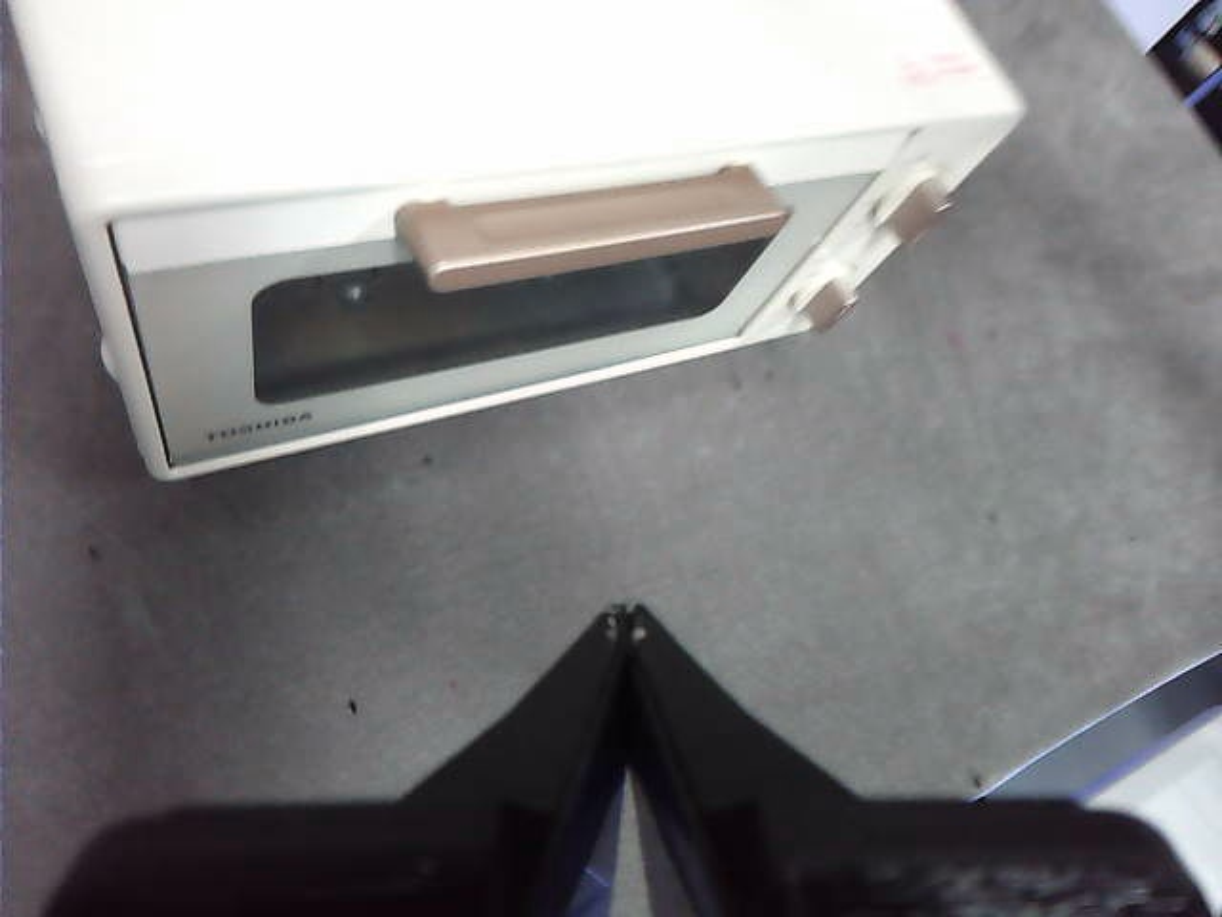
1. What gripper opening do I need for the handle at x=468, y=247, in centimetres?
2.5cm
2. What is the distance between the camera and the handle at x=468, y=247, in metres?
0.257m
